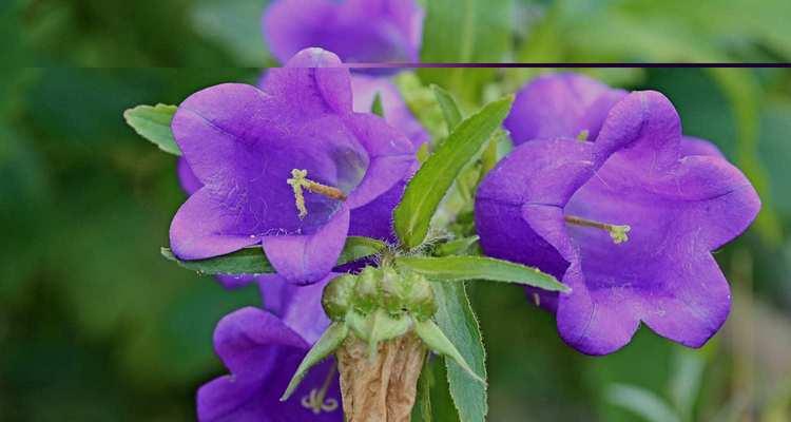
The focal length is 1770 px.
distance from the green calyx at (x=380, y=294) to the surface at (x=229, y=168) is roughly 0.041 metres
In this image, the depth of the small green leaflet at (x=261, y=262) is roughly 0.328 metres.
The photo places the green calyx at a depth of 0.323 metres.
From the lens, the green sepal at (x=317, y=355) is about 0.319 metres away.
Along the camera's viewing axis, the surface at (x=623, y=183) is 0.360 metres out.
